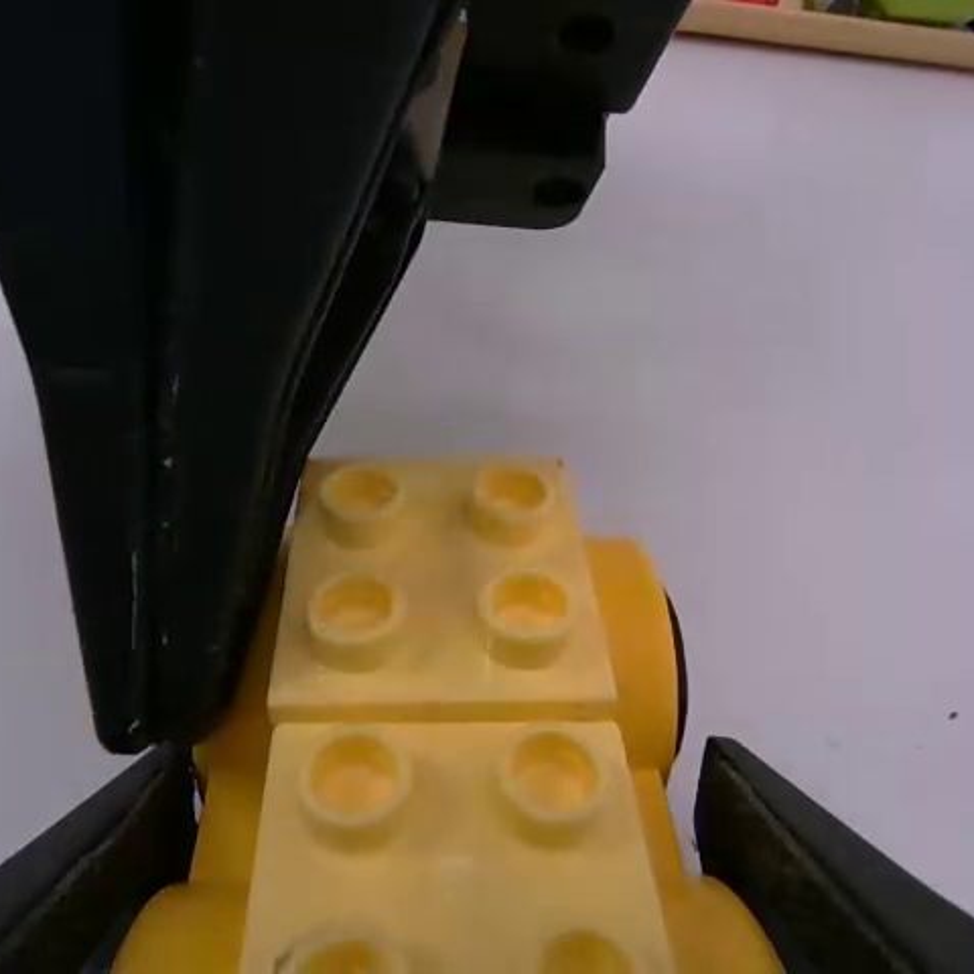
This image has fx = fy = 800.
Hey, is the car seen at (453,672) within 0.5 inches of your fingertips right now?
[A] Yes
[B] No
B
